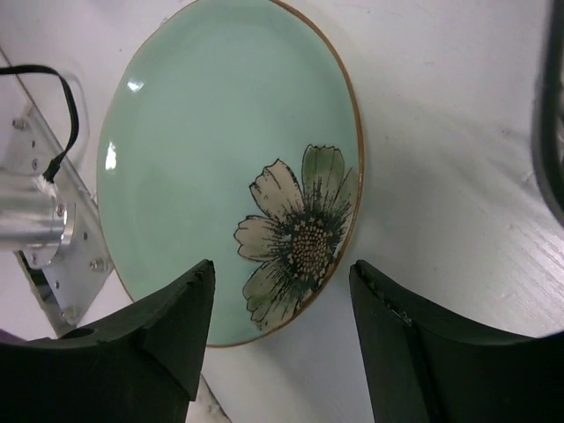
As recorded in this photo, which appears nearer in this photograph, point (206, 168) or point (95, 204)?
point (206, 168)

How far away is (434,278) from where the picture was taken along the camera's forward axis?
0.15 meters

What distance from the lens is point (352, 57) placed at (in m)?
0.17

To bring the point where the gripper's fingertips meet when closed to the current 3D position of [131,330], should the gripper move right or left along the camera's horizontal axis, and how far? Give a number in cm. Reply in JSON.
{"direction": "left", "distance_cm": 3.2}

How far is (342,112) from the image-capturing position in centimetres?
16.4

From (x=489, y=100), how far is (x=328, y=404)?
162 millimetres

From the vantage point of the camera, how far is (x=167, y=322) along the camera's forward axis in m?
0.09

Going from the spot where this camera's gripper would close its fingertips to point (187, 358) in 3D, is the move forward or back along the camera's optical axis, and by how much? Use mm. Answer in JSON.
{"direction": "back", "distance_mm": 43}

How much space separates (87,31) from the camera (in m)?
0.29

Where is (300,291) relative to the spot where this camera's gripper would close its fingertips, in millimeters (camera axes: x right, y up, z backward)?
(9, -14, -19)

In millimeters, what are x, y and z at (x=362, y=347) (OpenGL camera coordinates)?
(28, -49, -127)

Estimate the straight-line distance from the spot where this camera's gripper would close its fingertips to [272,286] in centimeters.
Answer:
4.0

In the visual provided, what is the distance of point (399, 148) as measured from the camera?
0.530 feet

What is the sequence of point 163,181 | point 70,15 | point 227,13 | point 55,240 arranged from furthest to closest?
1. point 70,15
2. point 55,240
3. point 163,181
4. point 227,13

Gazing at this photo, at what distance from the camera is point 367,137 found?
16.9cm

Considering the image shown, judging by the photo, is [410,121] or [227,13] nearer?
[410,121]

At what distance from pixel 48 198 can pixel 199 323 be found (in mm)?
232

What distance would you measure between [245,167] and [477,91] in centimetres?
12.0

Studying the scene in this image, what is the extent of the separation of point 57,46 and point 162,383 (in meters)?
0.35

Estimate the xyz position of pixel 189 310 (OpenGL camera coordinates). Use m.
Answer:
(-0.030, -0.030, -0.108)

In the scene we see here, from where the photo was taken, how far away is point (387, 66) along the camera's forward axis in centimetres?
16.5

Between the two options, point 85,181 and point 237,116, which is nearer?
point 237,116

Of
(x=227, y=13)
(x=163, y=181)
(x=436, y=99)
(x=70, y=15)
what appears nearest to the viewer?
(x=436, y=99)

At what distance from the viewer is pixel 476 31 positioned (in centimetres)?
14.6

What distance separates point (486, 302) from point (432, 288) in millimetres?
21

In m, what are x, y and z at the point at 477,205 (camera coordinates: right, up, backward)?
(0.081, 0.003, -0.145)

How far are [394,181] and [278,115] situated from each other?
72 mm
